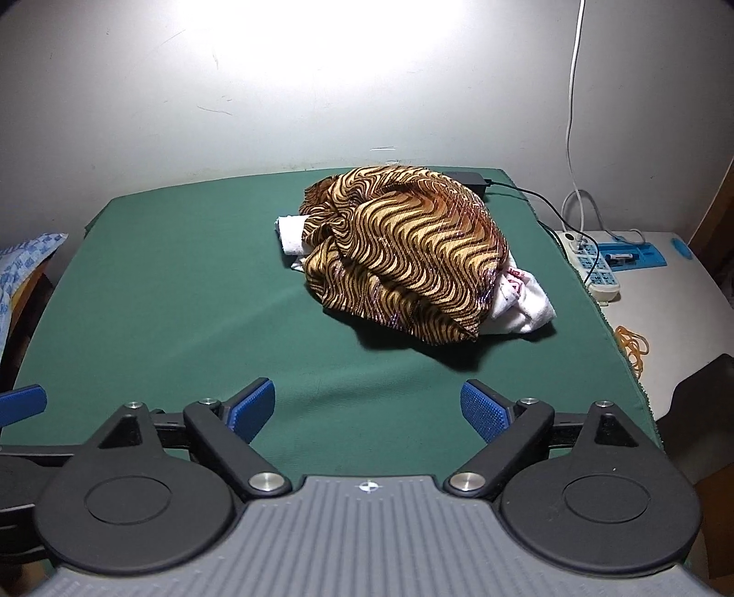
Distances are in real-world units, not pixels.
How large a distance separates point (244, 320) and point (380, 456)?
20.4 centimetres

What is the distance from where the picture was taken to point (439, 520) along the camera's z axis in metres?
0.047

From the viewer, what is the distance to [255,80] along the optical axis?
44.6 centimetres

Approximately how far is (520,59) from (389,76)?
242 millimetres

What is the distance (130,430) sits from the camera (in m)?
0.075

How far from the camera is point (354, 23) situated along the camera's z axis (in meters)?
0.397

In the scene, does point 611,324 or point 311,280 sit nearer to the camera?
point 311,280

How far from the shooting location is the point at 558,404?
0.302 meters

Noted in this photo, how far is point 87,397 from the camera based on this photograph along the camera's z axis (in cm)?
27.5

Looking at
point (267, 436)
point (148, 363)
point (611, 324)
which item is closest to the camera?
point (267, 436)

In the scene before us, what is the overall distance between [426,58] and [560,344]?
475 millimetres

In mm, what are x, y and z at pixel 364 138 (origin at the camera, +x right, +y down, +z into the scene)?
(-13, -289, 556)

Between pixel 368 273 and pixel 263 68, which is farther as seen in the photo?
pixel 263 68

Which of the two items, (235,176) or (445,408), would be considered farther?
(235,176)

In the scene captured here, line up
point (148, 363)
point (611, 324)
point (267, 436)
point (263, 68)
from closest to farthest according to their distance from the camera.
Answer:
1. point (267, 436)
2. point (148, 363)
3. point (263, 68)
4. point (611, 324)

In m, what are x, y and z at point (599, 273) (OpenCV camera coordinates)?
(0.455, -0.058, 0.577)

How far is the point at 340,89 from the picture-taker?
48.3cm

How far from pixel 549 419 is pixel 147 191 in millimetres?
719

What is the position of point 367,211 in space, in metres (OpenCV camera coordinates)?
(-0.005, -0.091, 0.338)

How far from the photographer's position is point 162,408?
0.282 meters

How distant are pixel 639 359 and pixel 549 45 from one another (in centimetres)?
59.3

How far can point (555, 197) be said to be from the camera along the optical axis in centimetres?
68.6

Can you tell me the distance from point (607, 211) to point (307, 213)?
766mm
